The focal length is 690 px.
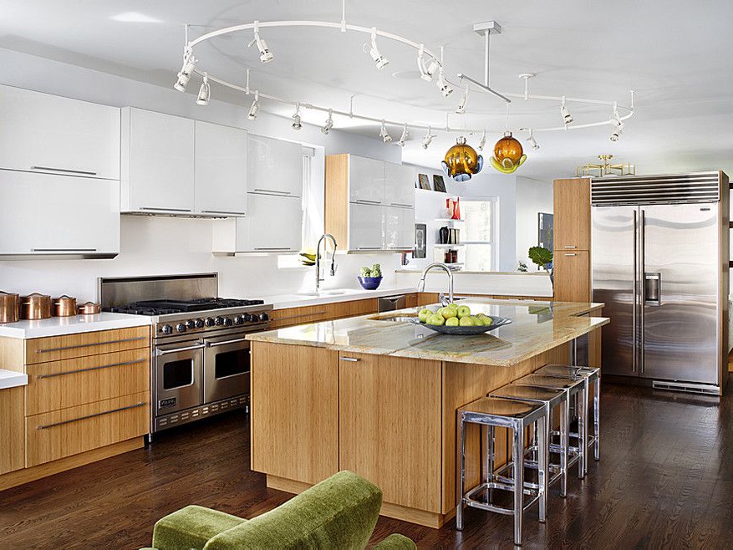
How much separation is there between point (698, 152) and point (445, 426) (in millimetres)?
7422

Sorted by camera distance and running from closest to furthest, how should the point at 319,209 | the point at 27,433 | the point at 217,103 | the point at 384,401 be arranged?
the point at 384,401, the point at 27,433, the point at 217,103, the point at 319,209

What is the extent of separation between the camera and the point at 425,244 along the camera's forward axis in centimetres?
982

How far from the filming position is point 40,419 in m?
3.97

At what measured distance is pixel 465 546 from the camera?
3.02m

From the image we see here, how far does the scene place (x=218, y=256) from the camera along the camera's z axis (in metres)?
5.92

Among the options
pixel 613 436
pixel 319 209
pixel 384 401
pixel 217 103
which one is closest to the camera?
pixel 384 401

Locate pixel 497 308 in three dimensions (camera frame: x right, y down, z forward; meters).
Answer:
(0.97, 0.25, 5.07)

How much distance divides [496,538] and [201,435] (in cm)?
250

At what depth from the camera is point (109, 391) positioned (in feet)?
14.3

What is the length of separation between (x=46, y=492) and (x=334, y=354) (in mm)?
1802

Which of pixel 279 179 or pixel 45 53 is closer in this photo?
pixel 45 53

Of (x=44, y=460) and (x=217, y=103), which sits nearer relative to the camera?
(x=44, y=460)

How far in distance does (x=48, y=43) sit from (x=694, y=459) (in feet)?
15.5

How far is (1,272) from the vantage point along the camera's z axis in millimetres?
4407

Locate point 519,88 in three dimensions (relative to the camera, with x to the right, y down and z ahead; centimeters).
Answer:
(119, -145, 536)

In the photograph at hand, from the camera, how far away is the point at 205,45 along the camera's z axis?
434 centimetres

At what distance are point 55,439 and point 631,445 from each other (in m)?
3.60

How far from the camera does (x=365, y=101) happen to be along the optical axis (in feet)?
19.2

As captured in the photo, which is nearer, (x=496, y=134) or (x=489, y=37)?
(x=489, y=37)

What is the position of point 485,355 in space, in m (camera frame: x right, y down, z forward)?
(0.50, 0.34, 2.92)

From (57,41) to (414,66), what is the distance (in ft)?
7.46

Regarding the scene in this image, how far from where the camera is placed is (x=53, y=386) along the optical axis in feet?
13.2
